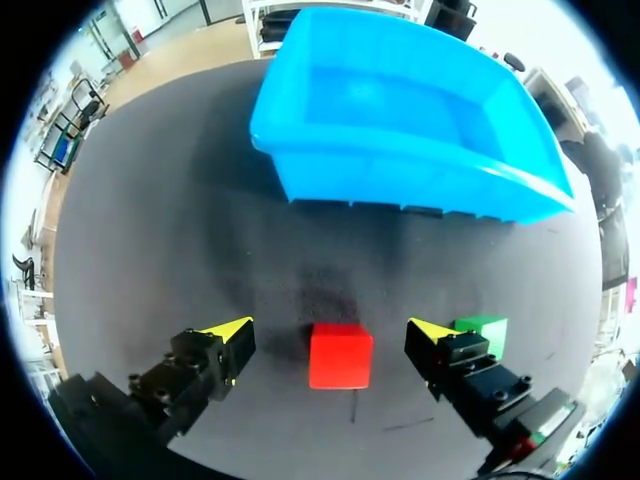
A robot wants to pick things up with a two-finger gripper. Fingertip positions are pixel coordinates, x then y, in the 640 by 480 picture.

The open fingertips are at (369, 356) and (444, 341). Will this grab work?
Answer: No

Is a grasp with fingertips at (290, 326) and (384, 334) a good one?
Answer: Yes

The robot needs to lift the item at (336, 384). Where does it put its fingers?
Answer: [[290, 348], [380, 348]]

